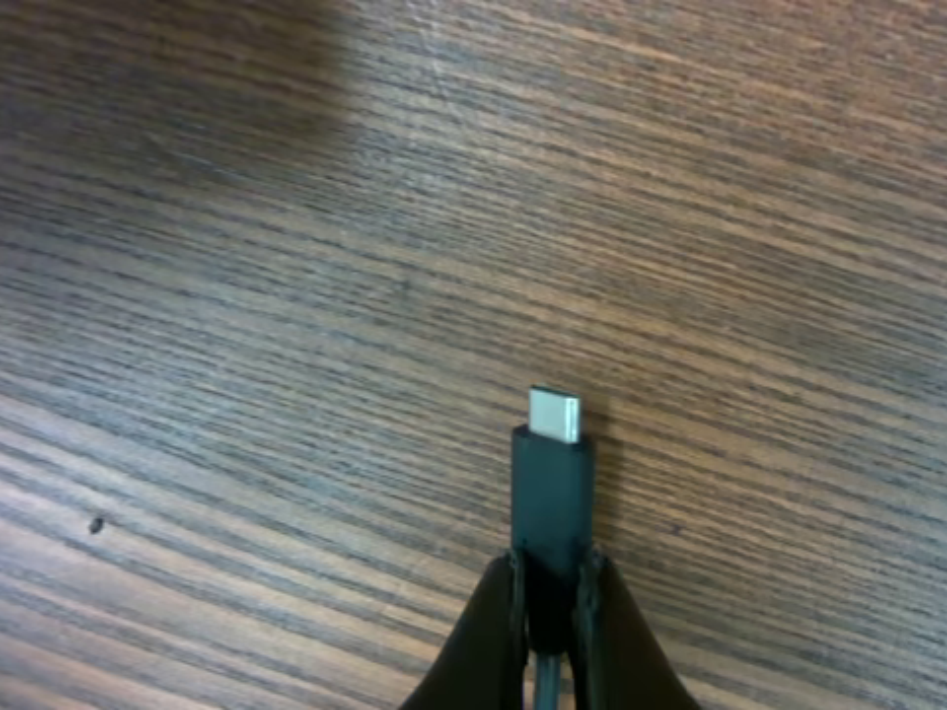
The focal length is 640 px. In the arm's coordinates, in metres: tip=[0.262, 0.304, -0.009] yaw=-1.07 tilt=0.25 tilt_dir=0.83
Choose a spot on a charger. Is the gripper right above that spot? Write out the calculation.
Charger: at (551, 484)
Spot straight below the gripper: (552, 588)
Offset right in the image ≈ 0.000 m
Offset up in the image ≈ 0.017 m
Image right, in the arm's axes = (cos(yaw), sin(yaw)) = (cos(-1.07), sin(-1.07)) = (0.480, -0.877)
Image up, in the arm's axes = (-sin(yaw), cos(yaw)) = (0.877, 0.480)
Move = offset right * image right + offset up * image up = 0.000 * (0.480, -0.877) + 0.017 * (0.877, 0.480) = (0.015, 0.008) m
Target = tip + move = (0.262, 0.304) + (0.015, 0.008) = (0.277, 0.312) m
Length of the move = sqrt(0.015^2 + 0.008^2) = 0.017 m
Lined up (within 0.02 m)? 0.017 < 0.02, so yes
